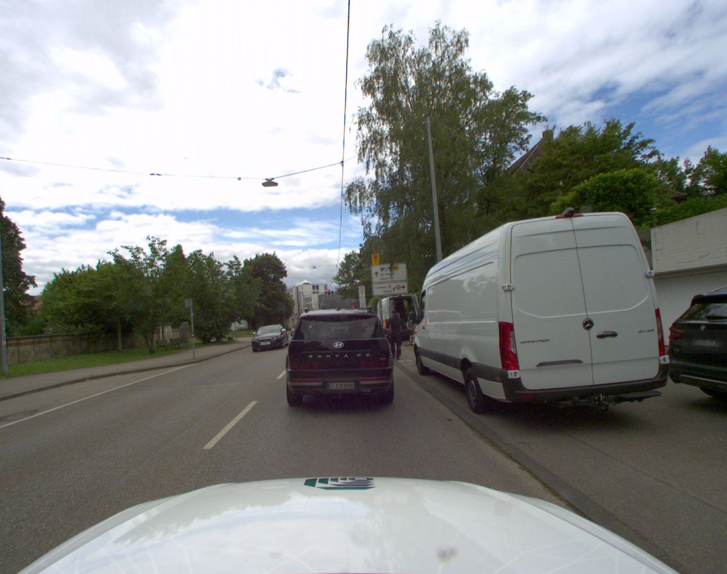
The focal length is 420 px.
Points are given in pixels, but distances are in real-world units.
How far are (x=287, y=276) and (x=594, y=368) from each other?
59.2 m

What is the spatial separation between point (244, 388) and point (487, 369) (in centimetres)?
559

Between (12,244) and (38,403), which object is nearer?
(38,403)

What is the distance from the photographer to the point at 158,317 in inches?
897

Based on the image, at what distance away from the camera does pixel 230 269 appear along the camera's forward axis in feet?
118

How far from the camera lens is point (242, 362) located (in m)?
16.4

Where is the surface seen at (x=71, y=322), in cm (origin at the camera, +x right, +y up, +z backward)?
(-1982, -231, -2721)

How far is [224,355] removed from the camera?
74.0ft

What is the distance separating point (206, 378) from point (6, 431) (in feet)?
17.7

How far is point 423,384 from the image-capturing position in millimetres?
9333

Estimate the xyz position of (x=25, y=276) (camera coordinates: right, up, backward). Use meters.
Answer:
(-39.47, 1.28, -46.85)

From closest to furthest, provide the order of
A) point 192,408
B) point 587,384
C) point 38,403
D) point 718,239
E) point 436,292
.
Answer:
1. point 587,384
2. point 192,408
3. point 436,292
4. point 38,403
5. point 718,239

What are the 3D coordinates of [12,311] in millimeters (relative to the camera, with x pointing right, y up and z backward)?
(-38108, -2608, -43153)

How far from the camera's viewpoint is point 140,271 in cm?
2169

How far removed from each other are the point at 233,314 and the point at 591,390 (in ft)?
112

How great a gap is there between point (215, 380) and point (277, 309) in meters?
49.6

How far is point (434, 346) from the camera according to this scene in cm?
884

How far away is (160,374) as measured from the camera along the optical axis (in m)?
14.4

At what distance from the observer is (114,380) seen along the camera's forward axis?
1356 cm

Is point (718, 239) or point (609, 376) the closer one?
point (609, 376)

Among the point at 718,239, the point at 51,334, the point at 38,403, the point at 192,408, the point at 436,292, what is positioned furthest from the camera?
the point at 51,334

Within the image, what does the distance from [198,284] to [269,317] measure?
30.5 m

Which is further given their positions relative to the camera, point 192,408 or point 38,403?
point 38,403
